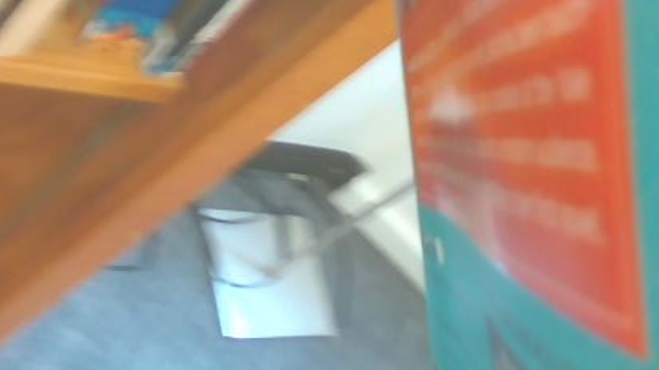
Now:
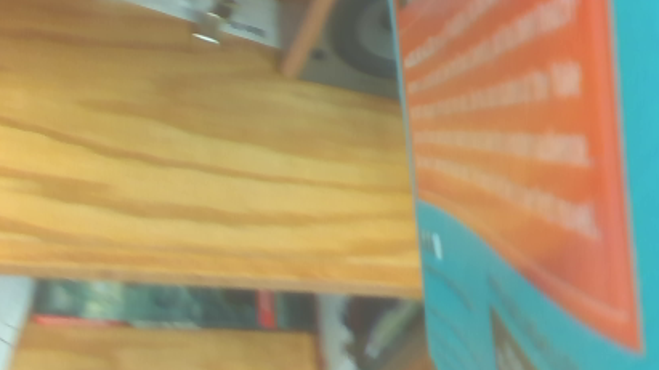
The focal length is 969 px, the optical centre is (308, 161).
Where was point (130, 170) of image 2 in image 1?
out of view
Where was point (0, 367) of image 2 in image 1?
out of view
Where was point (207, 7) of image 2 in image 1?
out of view
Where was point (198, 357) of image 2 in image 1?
out of view
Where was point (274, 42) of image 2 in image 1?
out of view
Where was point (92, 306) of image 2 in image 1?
out of view
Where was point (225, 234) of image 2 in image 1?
out of view
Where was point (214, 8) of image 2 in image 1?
out of view
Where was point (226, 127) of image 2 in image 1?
out of view
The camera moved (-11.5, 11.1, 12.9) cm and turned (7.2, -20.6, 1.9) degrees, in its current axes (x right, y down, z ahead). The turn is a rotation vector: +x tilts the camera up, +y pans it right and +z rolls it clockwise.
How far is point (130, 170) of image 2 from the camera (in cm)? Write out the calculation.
In image 1: out of view, so can't triangulate
Estimated depth ≈ 65.8 cm
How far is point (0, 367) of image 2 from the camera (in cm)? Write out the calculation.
In image 1: out of view, so can't triangulate
Estimated depth ≈ 90.6 cm
